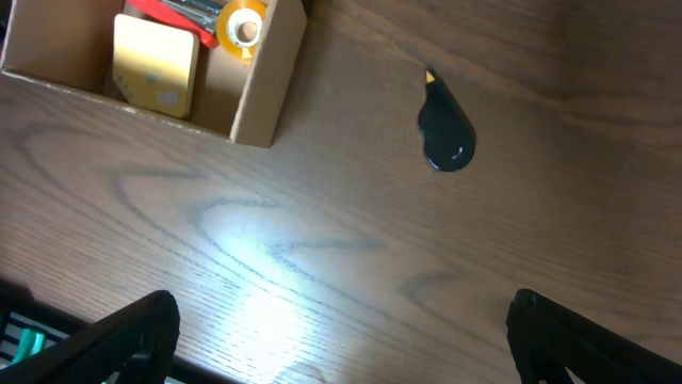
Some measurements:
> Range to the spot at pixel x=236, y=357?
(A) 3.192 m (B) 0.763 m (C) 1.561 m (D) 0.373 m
D
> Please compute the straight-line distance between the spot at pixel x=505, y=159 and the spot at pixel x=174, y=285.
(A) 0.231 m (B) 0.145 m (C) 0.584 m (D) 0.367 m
D
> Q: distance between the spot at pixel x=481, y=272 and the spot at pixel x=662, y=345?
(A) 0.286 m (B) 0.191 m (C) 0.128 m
B
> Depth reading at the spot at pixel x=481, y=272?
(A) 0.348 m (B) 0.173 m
A
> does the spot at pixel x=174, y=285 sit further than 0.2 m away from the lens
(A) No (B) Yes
B
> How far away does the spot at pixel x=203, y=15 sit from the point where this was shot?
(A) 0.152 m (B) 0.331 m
B
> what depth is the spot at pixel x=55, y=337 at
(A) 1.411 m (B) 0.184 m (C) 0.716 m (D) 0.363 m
D
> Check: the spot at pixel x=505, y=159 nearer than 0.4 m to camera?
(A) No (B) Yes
B
